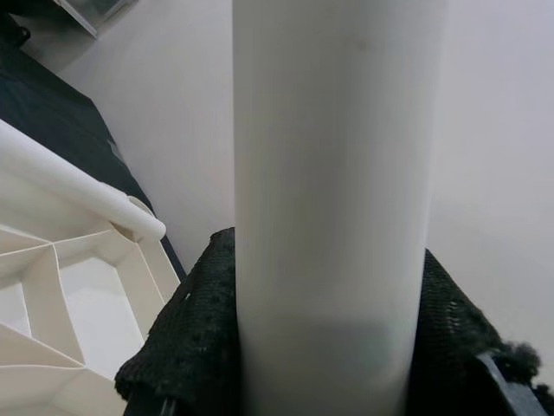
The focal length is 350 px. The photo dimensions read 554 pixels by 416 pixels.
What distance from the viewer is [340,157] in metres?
0.053

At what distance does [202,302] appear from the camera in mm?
61

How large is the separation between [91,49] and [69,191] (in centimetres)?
63.6

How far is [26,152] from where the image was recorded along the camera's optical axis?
0.807ft

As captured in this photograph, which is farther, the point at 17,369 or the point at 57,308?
the point at 57,308

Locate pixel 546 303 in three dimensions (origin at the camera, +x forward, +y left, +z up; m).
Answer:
(0.395, -0.307, -0.106)

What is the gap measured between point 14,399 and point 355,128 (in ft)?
0.699

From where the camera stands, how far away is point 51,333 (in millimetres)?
221

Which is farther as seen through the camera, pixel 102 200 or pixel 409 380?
pixel 102 200

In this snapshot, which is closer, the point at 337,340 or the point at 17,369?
the point at 337,340

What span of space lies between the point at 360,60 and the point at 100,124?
2.405 feet

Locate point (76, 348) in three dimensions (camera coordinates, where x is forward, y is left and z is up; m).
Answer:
(0.217, 0.124, -0.086)

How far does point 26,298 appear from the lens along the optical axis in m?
0.238

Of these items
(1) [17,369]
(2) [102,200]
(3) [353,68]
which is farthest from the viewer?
(2) [102,200]

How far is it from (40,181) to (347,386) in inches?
11.16

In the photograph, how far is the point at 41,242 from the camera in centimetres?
24.6

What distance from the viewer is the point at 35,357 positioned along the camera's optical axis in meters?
0.185

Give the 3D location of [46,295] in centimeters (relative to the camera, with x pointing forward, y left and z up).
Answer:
(23.6, 15.5, -5.7)

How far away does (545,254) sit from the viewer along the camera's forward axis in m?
0.408

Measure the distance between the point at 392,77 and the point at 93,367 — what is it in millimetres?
246

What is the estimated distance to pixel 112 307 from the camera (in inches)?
11.58

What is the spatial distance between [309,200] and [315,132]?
1.1 centimetres

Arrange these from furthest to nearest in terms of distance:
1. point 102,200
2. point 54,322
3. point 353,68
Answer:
point 102,200, point 54,322, point 353,68
